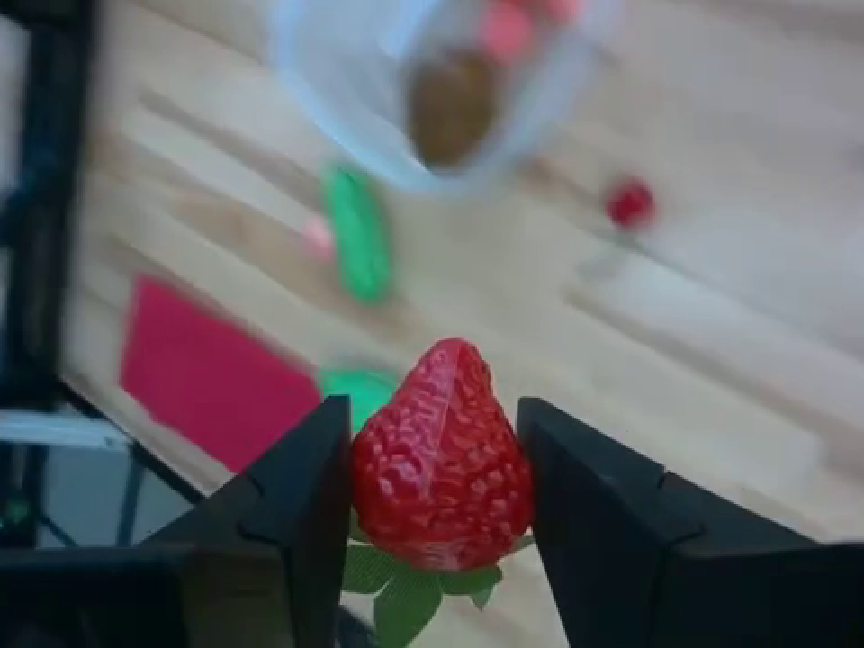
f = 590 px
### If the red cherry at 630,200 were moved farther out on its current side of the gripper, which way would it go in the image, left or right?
Right.

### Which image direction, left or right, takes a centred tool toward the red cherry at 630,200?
Right.

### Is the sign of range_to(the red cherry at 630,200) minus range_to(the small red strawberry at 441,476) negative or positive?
Positive.

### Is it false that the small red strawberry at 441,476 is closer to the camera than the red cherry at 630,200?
No.

